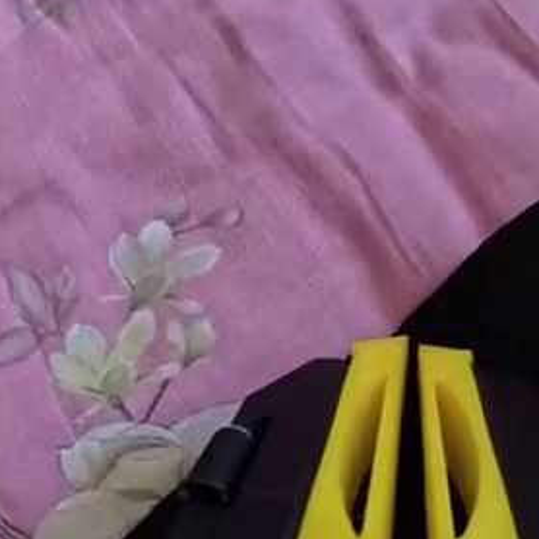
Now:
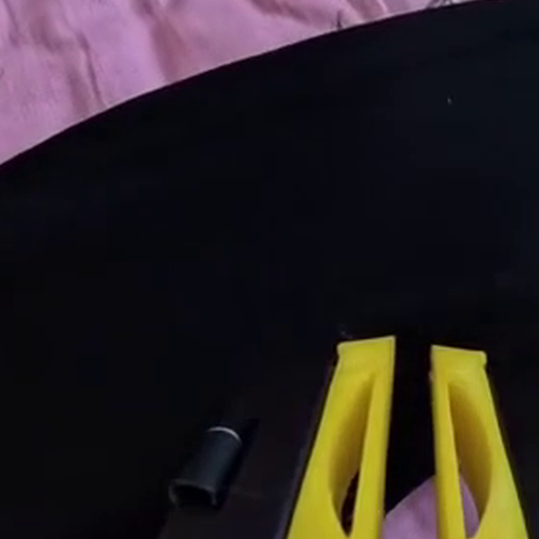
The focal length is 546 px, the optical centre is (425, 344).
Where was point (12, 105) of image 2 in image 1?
[291, 275]
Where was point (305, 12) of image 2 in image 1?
out of view
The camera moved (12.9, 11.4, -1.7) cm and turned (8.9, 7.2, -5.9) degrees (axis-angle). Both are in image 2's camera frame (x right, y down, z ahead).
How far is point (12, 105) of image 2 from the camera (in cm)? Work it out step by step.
Same point in image 1: (291, 275)
Lens distortion: too large to triangulate
Depth by eye ~ 21.2 cm
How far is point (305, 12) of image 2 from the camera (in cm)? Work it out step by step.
Same point in image 1: out of view, so can't triangulate
Depth by eye ~ 27.4 cm
